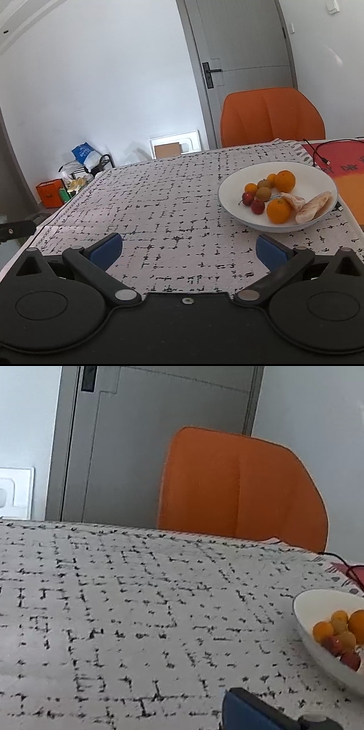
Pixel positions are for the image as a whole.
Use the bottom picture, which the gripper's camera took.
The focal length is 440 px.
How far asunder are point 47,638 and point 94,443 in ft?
5.069

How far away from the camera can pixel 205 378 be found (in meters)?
1.850

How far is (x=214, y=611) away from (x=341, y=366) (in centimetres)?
129.7

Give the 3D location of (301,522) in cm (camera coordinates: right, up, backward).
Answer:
(30.5, 6.6, -106.5)

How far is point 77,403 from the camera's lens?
1705mm

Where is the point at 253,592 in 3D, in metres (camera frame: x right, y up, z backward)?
(0.095, -0.056, -0.563)

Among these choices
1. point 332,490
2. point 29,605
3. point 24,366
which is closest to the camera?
point 29,605

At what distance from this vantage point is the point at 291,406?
5.574 feet

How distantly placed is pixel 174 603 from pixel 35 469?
1472mm

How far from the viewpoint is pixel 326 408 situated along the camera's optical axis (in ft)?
4.920

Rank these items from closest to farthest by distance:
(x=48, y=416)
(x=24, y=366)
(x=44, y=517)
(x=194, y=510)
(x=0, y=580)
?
(x=0, y=580) < (x=194, y=510) < (x=24, y=366) < (x=48, y=416) < (x=44, y=517)

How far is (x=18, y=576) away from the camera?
459 millimetres

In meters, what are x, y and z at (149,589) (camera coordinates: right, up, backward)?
(-0.037, -0.048, -0.498)

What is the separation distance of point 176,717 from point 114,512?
1679 mm

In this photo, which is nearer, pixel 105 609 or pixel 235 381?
pixel 105 609

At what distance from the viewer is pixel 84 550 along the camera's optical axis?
0.567m

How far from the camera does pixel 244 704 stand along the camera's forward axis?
0.397ft

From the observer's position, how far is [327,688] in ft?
1.326

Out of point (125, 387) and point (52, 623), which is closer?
point (52, 623)

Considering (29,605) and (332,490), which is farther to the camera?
(332,490)

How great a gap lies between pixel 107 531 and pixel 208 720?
0.395m

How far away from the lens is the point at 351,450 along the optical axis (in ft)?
4.515

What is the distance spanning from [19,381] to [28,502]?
20.76 inches
